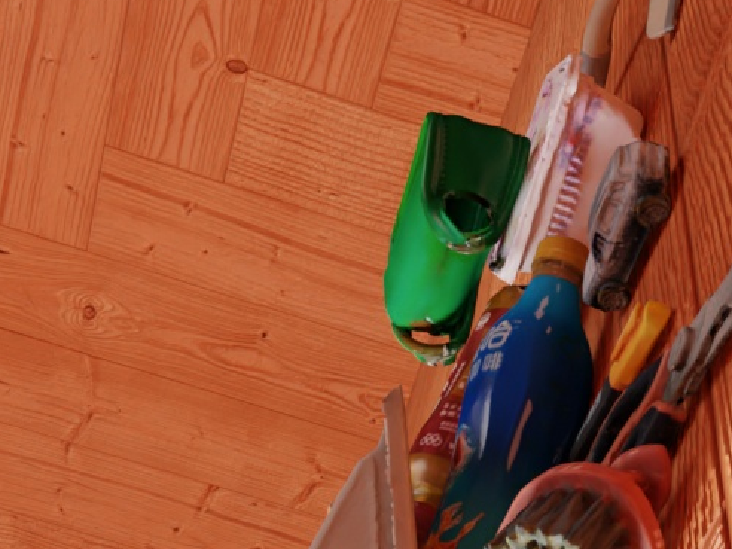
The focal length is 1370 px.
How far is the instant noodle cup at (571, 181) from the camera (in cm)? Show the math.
Opposite edges: (600, 86), (502, 282)
Real size across the line of sight ≈ 13.8 cm
Size in the image = √((600 − 502)² + (282 − 86)²) = 219 px
Distance from the camera = focal length × real size / size in the image = 1370 × 13.8 / 219 = 86.3 cm
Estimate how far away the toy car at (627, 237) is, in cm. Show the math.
Opposite edges: (653, 142), (598, 310)
Real size across the line of sight ≈ 8.7 cm
Size in the image = √((653 − 598)² + (310 − 142)²) = 177 px
Distance from the camera = focal length × real size / size in the image = 1370 × 8.7 / 177 = 67.3 cm
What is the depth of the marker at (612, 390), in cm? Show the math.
Opposite edges: (655, 299), (583, 460)
Real size across the line of sight ≈ 8.0 cm
Size in the image = √((655 − 583)² + (460 − 299)²) = 176 px
Distance from the camera = focal length × real size / size in the image = 1370 × 8.0 / 176 = 62.3 cm
